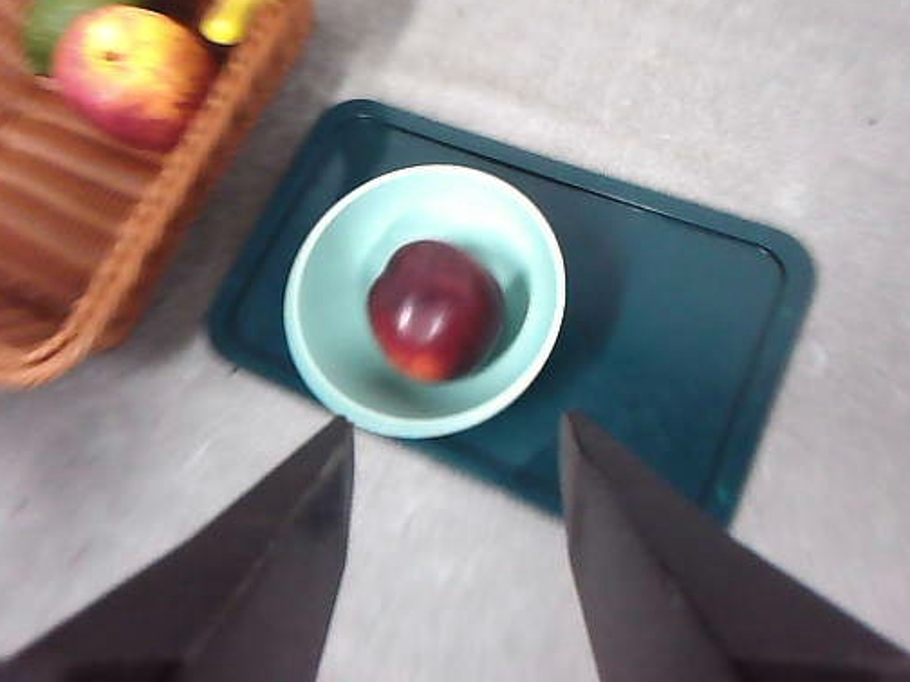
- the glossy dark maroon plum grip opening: 5.6 centimeters
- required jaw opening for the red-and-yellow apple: 7.5 centimeters
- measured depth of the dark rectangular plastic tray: 37.1 centimeters
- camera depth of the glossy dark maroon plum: 33.8 centimeters
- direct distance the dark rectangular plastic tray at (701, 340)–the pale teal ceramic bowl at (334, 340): 16.6 centimeters
